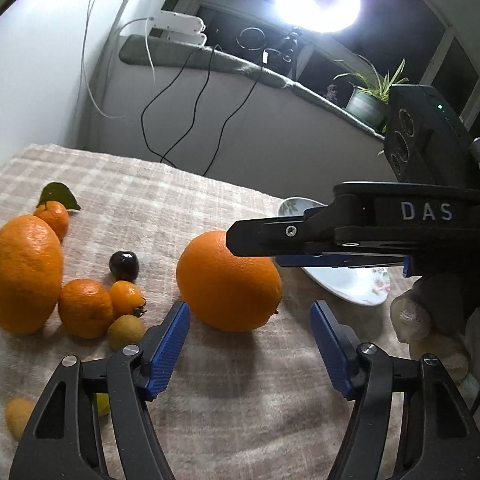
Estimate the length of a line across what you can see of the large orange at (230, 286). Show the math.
Physical span ~ 7.1 cm
Endpoints: (180, 256), (274, 313)
Span in pixels = sqrt((274 - 180)**2 + (313 - 256)**2) = 110 px
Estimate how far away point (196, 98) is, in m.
0.434
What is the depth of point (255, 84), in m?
0.438
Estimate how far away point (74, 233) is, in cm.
15.9
